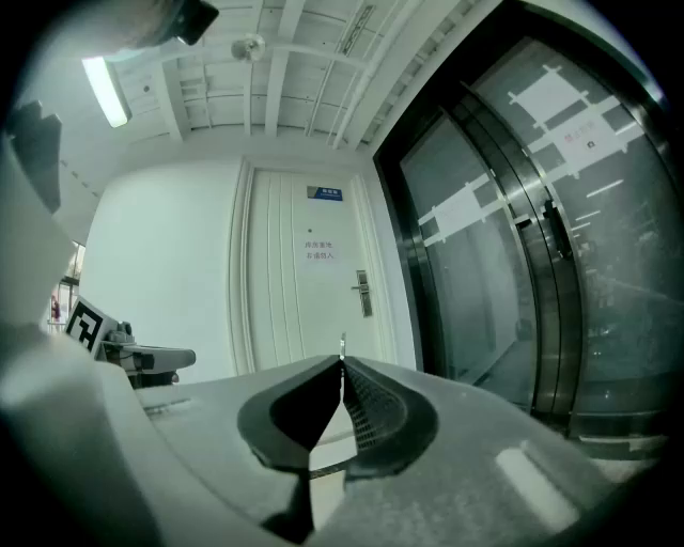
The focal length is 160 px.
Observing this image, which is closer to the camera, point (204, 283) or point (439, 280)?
point (204, 283)

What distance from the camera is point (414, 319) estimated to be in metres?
1.149

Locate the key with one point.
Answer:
[343, 344]

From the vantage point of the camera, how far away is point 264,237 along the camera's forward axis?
3.126ft

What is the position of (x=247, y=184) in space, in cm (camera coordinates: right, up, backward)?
(-66.8, 61.1, -94.9)

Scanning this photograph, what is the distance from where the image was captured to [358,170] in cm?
133.5

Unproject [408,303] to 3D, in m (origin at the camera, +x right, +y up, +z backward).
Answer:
(0.515, -0.254, -1.199)

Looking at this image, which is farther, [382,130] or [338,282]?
[382,130]

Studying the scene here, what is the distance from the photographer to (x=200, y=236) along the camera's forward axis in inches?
30.06

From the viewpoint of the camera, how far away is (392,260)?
48.65 inches

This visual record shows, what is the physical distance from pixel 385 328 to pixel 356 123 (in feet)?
5.864

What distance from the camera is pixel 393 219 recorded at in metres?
1.296

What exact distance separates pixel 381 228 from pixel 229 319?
4.014ft

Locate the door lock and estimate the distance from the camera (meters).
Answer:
(363,293), 1.109 meters

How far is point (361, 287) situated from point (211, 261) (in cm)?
96.1

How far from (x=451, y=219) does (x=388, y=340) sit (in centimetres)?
92.9

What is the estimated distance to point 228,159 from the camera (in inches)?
36.03

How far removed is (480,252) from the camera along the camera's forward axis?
0.767m

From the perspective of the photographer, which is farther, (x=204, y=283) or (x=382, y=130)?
(x=382, y=130)
